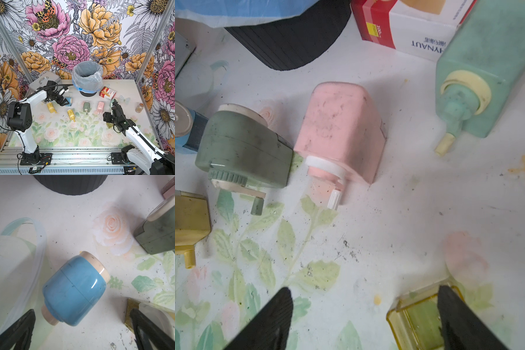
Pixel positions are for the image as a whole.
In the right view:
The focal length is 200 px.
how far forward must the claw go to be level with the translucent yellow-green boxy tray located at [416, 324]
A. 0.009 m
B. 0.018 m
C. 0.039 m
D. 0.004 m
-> C
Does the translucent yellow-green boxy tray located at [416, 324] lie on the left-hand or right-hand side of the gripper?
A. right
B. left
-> A
